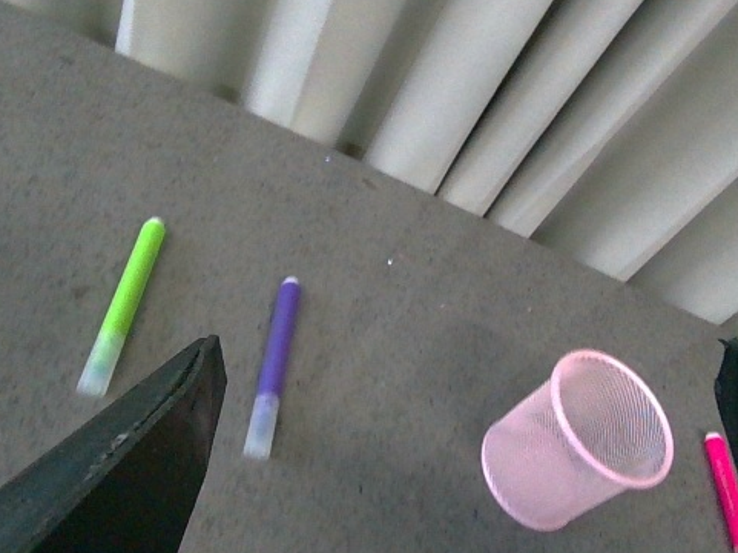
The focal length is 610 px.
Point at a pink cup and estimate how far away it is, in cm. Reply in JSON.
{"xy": [568, 441], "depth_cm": 35.4}
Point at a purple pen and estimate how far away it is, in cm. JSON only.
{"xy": [258, 447], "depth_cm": 36.4}
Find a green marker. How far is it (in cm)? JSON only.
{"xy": [94, 383], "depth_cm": 34.3}
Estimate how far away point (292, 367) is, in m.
0.414
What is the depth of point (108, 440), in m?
0.073
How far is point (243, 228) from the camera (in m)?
0.479
